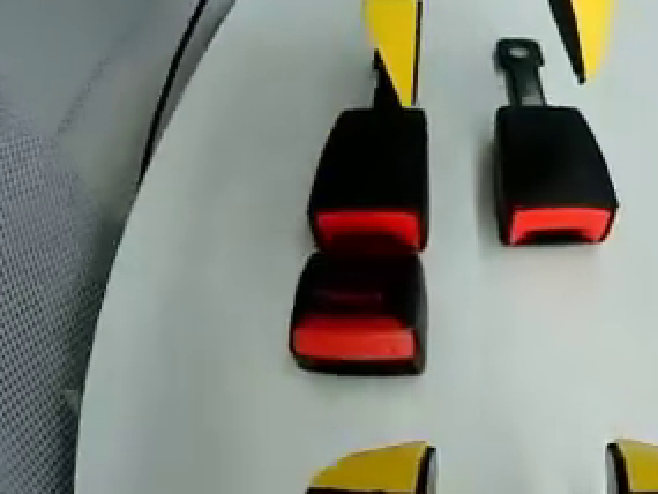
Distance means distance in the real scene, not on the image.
Judging from the image, how far is the spot at (x=363, y=365) from the spot at (x=308, y=160)? Tell me briefly.
Answer:
~12.1 centimeters
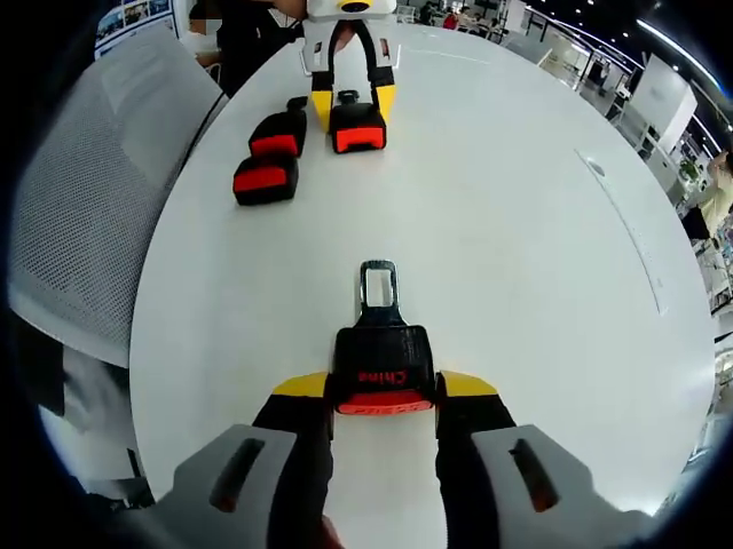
Judging from the image, how far is the spot at (x=349, y=236) from the spot at (x=549, y=239)? Tell me briefly.
Answer:
~18.4 centimeters
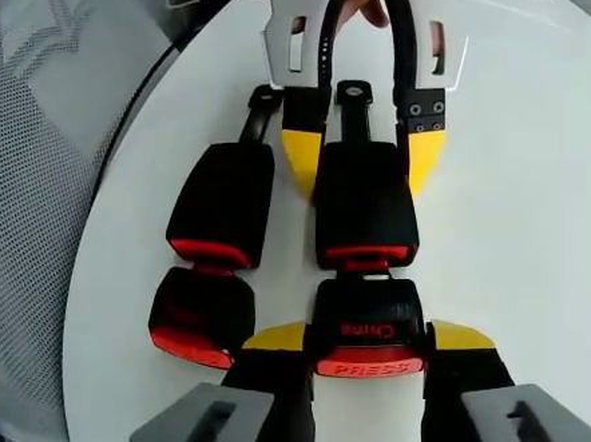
Judging from the image, how far is the spot at (x=161, y=278) from the spot at (x=240, y=104)? Tell me briefly.
Answer:
~15.0 centimeters
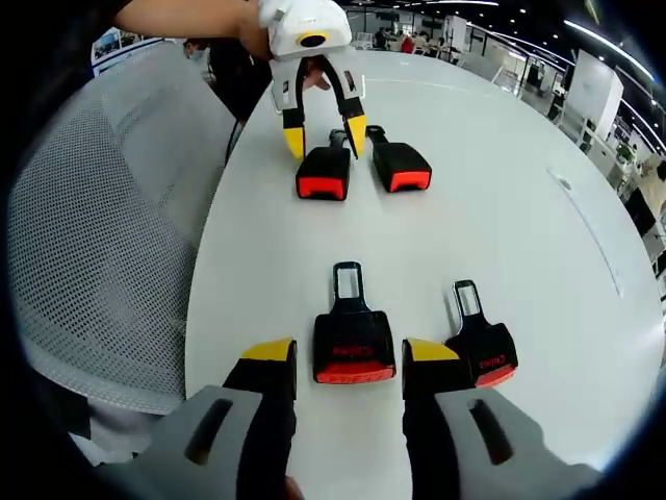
Judging from the image, how far is the spot at (x=379, y=153) from the spot at (x=400, y=77)? Tell me briefly.
Answer:
~50.5 centimeters
